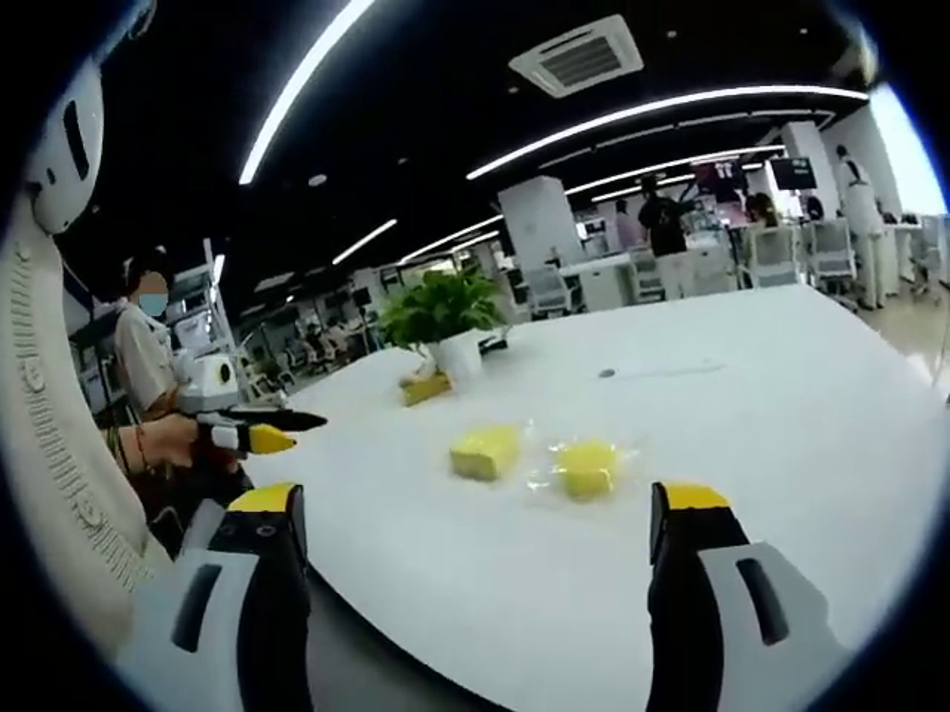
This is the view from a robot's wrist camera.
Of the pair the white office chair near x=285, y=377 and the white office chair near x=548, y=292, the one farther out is the white office chair near x=285, y=377.
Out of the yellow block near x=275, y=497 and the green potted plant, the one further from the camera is the green potted plant.
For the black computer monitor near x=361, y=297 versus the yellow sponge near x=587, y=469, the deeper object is the black computer monitor.
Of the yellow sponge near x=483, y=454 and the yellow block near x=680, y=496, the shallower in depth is the yellow block.
